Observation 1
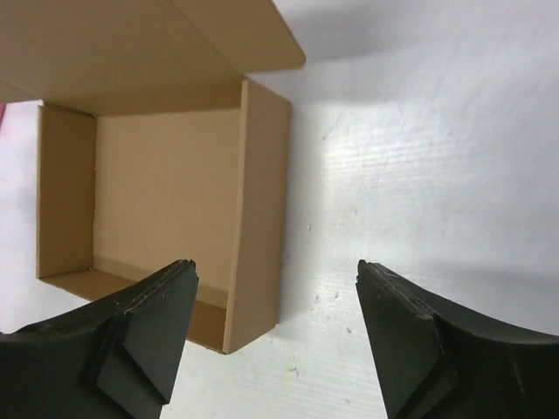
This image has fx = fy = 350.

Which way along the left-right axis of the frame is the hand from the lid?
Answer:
Right.
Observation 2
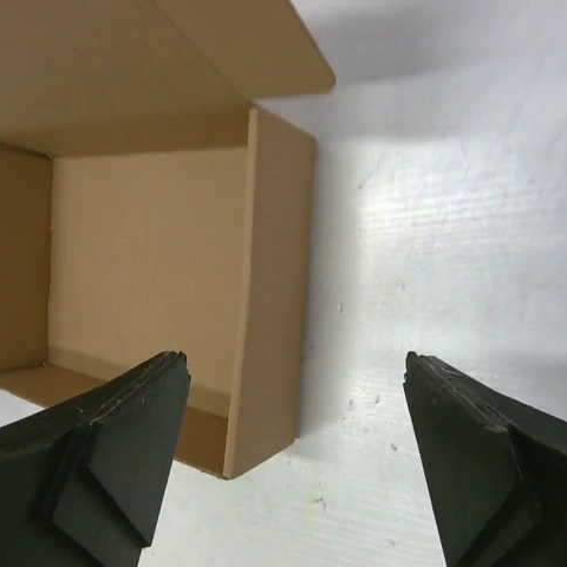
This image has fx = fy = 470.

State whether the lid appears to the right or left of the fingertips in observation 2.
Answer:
Left.
